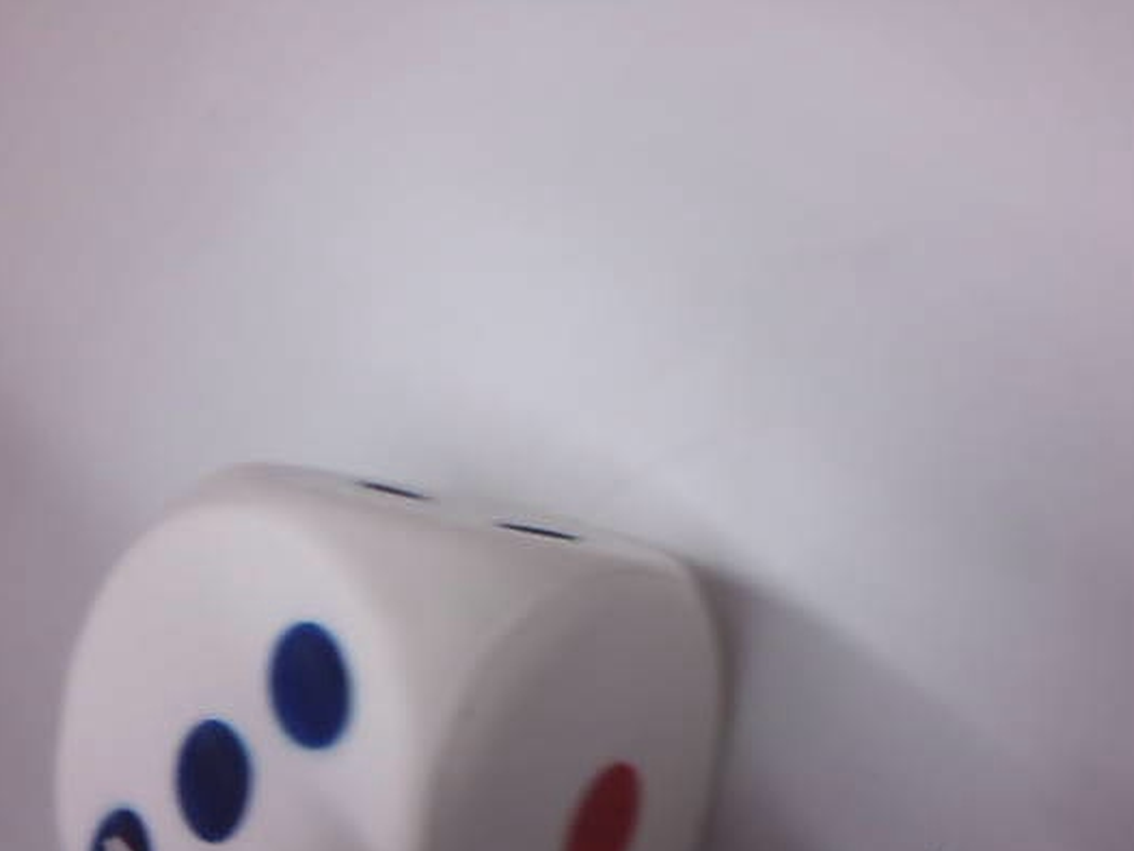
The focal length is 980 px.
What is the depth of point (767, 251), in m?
0.20
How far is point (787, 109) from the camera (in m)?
0.20
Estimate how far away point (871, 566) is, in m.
0.18
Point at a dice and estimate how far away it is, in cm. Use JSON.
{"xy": [400, 735], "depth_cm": 11.9}
